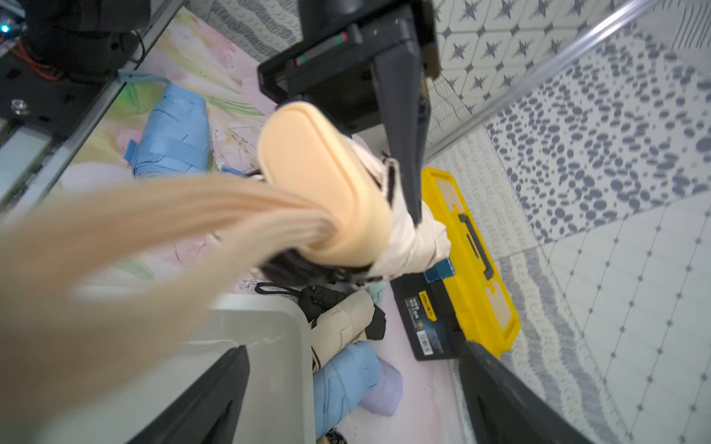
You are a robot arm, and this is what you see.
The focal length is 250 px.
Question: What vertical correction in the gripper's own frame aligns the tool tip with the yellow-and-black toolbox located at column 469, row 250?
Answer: It's 0.177 m down in the gripper's frame.

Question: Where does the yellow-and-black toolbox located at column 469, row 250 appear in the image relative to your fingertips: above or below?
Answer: In the image, the yellow-and-black toolbox located at column 469, row 250 is above the fingertips.

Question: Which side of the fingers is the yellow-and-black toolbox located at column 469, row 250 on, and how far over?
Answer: About 0.221 m right, I think.

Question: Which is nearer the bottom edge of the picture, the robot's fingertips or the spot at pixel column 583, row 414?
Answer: The spot at pixel column 583, row 414 is closer to the bottom edge than the robot's fingertips.

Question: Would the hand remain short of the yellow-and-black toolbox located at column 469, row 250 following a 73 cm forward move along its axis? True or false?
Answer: False.

